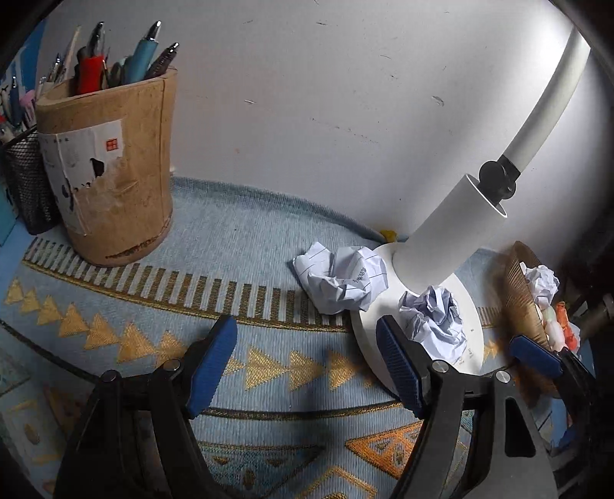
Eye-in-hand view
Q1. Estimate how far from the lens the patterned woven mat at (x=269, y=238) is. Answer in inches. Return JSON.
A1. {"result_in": 7.5}

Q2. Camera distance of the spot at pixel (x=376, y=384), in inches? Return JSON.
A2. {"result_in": 5.6}

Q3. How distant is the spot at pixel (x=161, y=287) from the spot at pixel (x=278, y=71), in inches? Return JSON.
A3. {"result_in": 6.6}

